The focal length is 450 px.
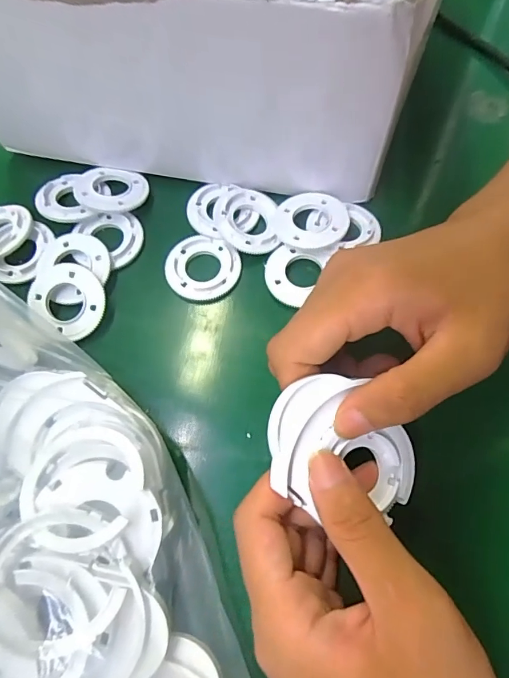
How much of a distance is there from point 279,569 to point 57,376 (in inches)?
4.86

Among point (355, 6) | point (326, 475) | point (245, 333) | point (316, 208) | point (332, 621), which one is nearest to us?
point (332, 621)

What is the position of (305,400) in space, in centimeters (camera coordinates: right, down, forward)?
(1.9, 2.4, 16.8)

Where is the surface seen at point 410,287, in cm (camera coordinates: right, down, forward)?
(5.5, -1.8, 15.9)

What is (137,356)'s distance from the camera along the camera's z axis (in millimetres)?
254

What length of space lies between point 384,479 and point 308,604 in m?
0.064

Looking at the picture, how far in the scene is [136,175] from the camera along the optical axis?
0.962 feet

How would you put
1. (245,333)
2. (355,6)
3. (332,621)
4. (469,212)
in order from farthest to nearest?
(245,333), (469,212), (355,6), (332,621)

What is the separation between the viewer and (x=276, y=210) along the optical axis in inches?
10.91

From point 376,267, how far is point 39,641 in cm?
17.6

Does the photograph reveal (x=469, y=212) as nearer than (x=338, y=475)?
No

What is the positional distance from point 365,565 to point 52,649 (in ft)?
0.360

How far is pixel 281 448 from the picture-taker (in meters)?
0.161

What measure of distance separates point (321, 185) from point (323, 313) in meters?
0.144

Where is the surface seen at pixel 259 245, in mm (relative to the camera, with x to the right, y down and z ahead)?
(3, -54, 269)

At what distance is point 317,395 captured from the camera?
6.66 inches

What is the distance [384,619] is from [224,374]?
0.143 m

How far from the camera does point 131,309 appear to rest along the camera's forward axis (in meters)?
0.268

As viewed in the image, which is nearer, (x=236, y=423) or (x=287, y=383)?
(x=287, y=383)

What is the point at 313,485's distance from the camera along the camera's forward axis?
0.161 metres

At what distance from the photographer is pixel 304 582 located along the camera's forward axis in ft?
0.489

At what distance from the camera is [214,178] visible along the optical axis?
0.965ft

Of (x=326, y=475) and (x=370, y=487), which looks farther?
(x=370, y=487)
